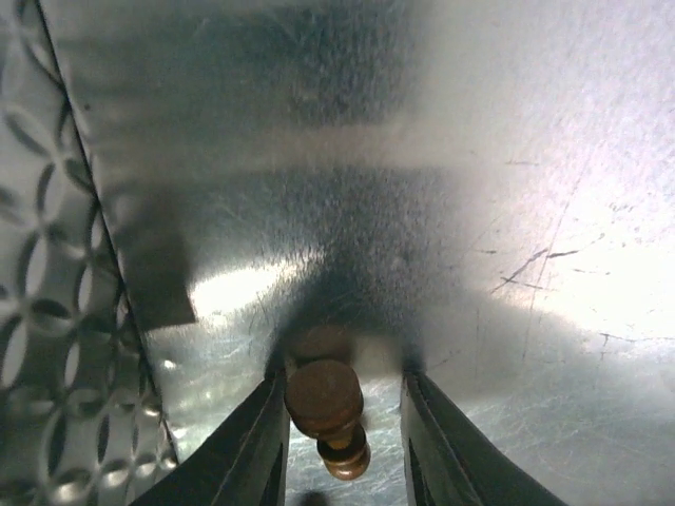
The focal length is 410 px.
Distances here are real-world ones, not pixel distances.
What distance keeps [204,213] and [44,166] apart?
0.03 metres

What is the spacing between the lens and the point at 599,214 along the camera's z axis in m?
0.08

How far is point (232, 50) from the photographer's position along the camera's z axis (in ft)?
0.22

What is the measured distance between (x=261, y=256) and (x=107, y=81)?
0.04m

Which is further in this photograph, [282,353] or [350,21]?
[282,353]

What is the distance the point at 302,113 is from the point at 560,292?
64 mm

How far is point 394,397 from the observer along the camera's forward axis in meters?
0.10

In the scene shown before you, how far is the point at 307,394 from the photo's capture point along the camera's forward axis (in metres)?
0.08

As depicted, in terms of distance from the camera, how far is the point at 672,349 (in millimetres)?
92

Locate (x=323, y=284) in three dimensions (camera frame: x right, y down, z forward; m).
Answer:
(-0.002, 0.006, 0.085)

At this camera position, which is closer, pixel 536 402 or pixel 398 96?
pixel 398 96

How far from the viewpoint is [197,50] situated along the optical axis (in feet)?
0.22

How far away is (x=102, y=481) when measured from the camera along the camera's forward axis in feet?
0.25

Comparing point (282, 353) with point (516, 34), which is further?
point (282, 353)

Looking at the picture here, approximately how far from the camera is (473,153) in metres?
0.07

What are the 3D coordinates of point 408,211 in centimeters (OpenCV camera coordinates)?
(1.4, -0.8, 7.9)

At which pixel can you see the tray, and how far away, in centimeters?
(527,190), 7.7 centimeters

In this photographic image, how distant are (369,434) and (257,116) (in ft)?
0.26
